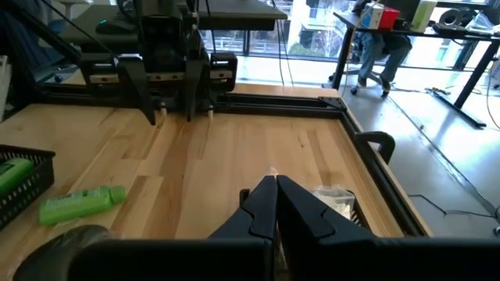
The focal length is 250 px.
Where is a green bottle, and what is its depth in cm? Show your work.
Location: (83, 203)
Edge pixels: (78, 192), (84, 216)
Size in the image = √((84 - 78)² + (216 - 192)²) = 25 px
Physical size ≈ 3.3 cm
Distance from the camera = focal length × physical size / size in the image = 250 × 3.3 / 25 = 33.0 cm
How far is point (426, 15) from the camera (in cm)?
202.1
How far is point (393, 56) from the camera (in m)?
2.690
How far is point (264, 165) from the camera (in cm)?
46.6
